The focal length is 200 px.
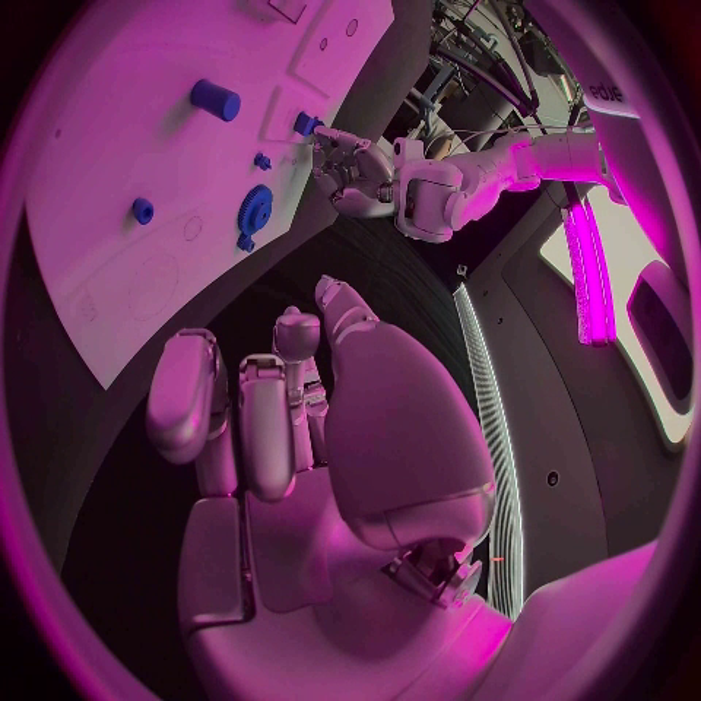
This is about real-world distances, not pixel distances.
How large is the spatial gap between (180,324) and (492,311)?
269.4 centimetres

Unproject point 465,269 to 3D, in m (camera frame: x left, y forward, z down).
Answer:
(-1.993, 2.796, -1.076)

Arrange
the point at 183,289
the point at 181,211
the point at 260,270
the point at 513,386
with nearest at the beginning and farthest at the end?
the point at 181,211, the point at 183,289, the point at 260,270, the point at 513,386

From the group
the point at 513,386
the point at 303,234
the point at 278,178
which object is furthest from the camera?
the point at 513,386

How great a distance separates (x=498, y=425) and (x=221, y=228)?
1.955m

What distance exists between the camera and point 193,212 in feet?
0.464

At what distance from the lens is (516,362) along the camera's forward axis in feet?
4.707

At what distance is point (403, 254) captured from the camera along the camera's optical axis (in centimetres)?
214.2

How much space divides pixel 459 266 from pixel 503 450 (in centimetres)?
250.0

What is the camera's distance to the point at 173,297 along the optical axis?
0.574ft

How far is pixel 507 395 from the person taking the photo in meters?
1.394

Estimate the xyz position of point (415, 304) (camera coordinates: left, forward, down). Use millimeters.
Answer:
(-666, 1763, -348)

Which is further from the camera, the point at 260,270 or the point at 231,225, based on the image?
the point at 260,270

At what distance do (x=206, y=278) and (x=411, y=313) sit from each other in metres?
1.623

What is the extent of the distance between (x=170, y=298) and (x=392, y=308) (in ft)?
4.763

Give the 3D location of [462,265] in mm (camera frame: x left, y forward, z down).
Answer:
(-1948, 2807, -1136)

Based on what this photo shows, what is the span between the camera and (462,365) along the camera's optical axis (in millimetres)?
1826

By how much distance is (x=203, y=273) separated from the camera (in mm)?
213

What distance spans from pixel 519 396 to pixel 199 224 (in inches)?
80.46

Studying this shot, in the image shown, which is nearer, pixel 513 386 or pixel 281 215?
pixel 281 215

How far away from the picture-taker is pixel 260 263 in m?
0.386

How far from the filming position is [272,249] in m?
0.396

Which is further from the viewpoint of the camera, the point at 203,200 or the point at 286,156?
the point at 286,156
